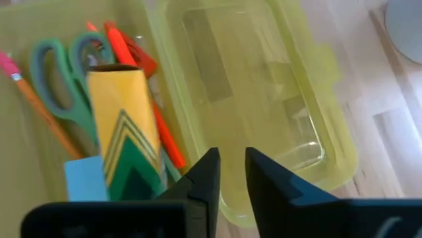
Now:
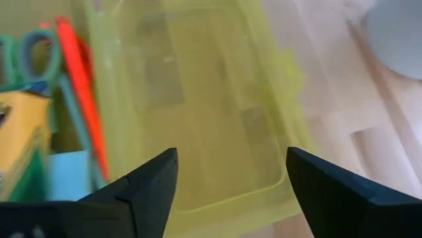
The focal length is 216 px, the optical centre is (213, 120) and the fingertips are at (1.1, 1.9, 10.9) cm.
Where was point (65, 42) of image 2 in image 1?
[116, 45]
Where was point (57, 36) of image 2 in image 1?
[108, 40]
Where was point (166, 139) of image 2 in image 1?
[222, 129]
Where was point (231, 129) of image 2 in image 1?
[275, 116]
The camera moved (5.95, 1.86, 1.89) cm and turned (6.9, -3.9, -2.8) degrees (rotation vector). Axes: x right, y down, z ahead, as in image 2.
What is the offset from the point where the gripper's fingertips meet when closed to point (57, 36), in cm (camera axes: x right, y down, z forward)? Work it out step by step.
Match in image 1: (108, 40)
Lens distortion: small
Without the rotation = (108, 40) rotated by (-6.9, 3.9, 2.8) degrees = (132, 66)
Parallax in x = 132 - 57 = 75 px
Pixels from centre = 132 - 213 = -81 px
Depth = (focal length × move right - pixels from centre × move ahead) / parallax = (216 × 5.95 - (-81) × 1.89) / 75 = (1285.2 - (-153.09)) / 75 = 1438.29 / 75 = 19.2 cm
Right of the camera = (x - centre x) × depth / focal length = (57 - 213) × 19.2 / 216 = -13.9 cm
Down from the camera = (y - centre y) × depth / focal length = (36 - 120) × 19.2 / 216 = -7.5 cm
From the fingertips = (right, down, depth) - fingertips = (-13.9, -7.5, 19.2) - (1.1, 1.9, 10.9) = (-15.0, -9.4, 8.3) cm
Is that point where the fingertips would close? no
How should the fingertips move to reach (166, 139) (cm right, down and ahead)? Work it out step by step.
Match in image 1: (222, 129)
Lens distortion: small
Without the rotation = (222, 129) rotated by (-6.9, 3.9, 2.8) degrees = (236, 156)
Parallax in x = 236 - 166 = 70 px
Pixels from centre = 236 - 213 = 23 px
Depth = (focal length × move right - pixels from centre × move ahead) / parallax = (216 × 5.95 - 23 × 1.89) / 70 = (1285.2 - 43.47) / 70 = 1241.73 / 70 = 17.7 cm
Right of the camera = (x - centre x) × depth / focal length = (166 - 213) × 17.7 / 216 = -3.9 cm
Down from the camera = (y - centre y) × depth / focal length = (139 - 120) × 17.7 / 216 = 1.6 cm
From the fingertips = (right, down, depth) - fingertips = (-3.9, 1.6, 17.7) - (1.1, 1.9, 10.9) = (-5.0, -0.3, 6.8) cm
Is that point where the fingertips would close? no
